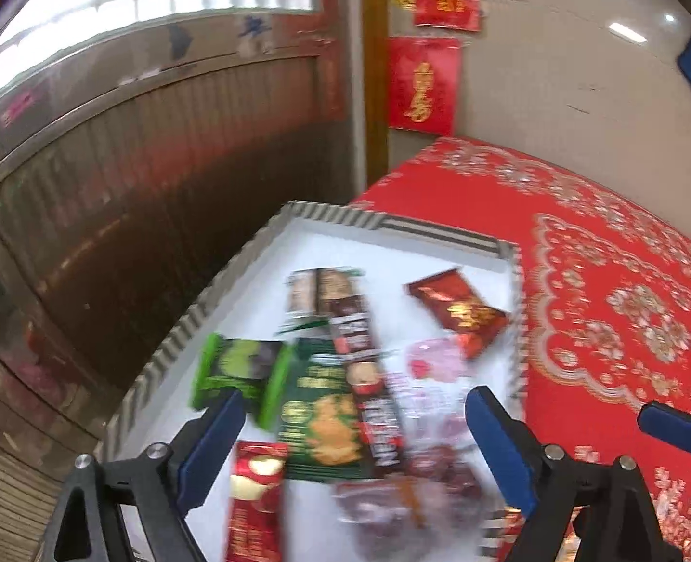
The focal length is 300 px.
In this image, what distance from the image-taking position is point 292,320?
0.20 metres

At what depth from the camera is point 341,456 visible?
0.466ft

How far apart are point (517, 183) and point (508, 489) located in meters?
0.48

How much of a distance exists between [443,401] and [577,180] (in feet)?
2.04

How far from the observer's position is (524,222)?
1.069 ft

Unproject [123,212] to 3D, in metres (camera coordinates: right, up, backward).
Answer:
(-0.284, 0.094, -0.295)

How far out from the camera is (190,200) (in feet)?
1.26

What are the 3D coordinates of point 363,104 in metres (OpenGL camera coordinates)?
(0.039, 0.422, -0.613)

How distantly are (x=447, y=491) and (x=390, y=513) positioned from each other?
0.03 metres

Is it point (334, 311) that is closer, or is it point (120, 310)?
point (334, 311)

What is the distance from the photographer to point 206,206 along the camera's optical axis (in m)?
0.41

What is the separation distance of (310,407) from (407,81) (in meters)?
0.73

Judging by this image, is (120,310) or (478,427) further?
(120,310)

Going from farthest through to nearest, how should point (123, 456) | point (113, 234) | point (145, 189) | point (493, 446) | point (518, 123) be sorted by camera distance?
point (518, 123) > point (145, 189) > point (113, 234) > point (123, 456) > point (493, 446)

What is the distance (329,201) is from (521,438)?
2.318ft

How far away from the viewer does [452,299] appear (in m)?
0.20

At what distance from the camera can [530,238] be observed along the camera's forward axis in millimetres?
302

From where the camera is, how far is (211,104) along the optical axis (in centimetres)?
34.6

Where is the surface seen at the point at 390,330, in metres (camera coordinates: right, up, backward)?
(0.033, -0.036, -0.214)

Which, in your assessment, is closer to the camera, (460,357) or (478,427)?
(478,427)

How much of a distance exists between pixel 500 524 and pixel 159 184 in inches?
18.63

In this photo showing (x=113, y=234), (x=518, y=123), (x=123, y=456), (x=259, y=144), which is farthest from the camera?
(x=518, y=123)

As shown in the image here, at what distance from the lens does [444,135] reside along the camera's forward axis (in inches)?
24.38
